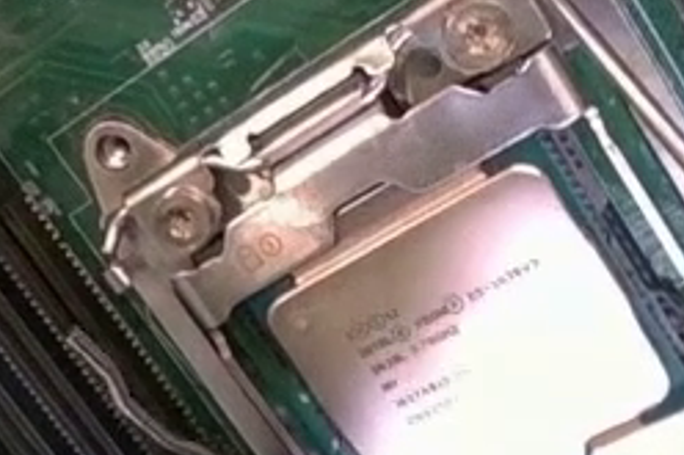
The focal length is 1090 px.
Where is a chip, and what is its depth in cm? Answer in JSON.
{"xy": [486, 335], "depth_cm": 14.3}
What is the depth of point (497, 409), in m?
0.15
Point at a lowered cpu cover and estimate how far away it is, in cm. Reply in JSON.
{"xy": [519, 78], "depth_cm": 13.0}
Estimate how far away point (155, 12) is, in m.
0.14
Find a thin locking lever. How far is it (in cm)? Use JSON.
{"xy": [142, 423], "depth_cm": 16.8}
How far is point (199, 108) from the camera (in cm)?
14.9
